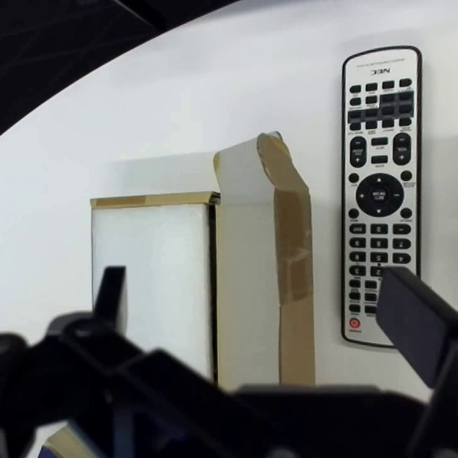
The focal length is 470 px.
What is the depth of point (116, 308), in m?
0.128
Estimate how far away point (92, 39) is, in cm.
142.3
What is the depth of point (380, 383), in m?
0.341
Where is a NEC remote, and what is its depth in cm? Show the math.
Pixel: (380, 197)
Opposite edges: (379, 346), (381, 48)
Size in pixels = √((381 − 379)² + (346 − 48)²) = 298 px
Real size ≈ 20.5 cm
Distance = focal length × real size ÷ size in pixels = 470 × 20.5 ÷ 298 = 32.3 cm
